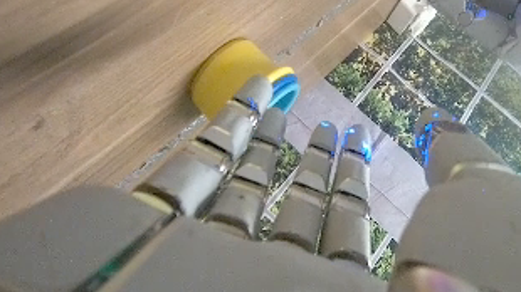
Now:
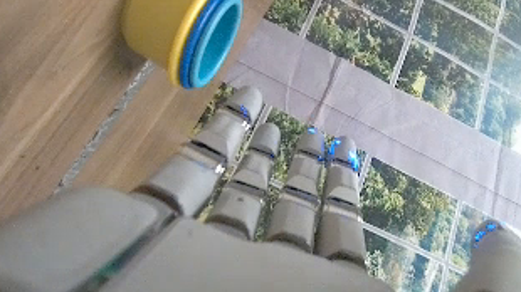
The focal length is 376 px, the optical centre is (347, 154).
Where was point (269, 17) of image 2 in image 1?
[330, 79]
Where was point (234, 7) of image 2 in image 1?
[292, 93]
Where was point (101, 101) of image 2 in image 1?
[156, 140]
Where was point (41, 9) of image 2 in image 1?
[128, 74]
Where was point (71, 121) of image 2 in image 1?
[125, 154]
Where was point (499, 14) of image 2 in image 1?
out of view
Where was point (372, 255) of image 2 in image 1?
out of view
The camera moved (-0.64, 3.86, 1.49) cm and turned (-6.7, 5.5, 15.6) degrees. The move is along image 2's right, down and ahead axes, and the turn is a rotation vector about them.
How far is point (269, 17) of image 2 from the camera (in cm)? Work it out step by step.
Same point in image 1: (330, 79)
Lens distortion: small, but non-square pixels can throw off triangulation
Depth by eye ≈ 70.6 cm
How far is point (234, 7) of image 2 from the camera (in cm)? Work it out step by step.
Same point in image 1: (292, 93)
Lens distortion: small, but non-square pixels can throw off triangulation
Depth by eye ≈ 29.6 cm
